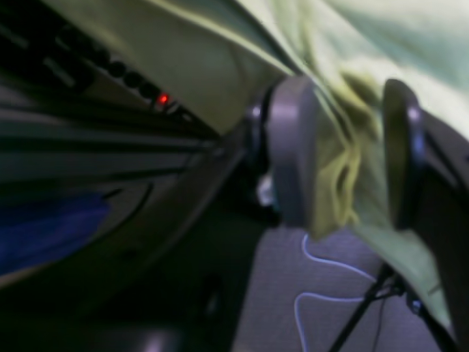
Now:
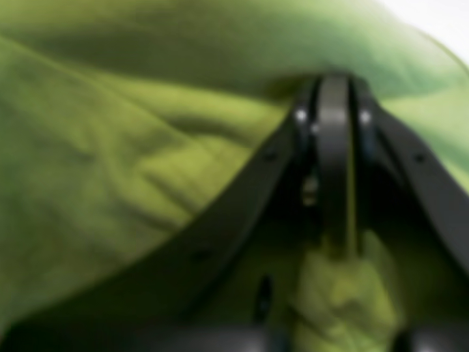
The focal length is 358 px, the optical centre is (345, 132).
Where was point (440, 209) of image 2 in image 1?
on the gripper
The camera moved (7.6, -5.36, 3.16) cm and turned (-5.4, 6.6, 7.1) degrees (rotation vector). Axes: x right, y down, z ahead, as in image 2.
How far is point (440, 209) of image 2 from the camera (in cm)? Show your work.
In image 1: it moves with the camera, so can't triangulate
Depth ≈ 6.8 cm
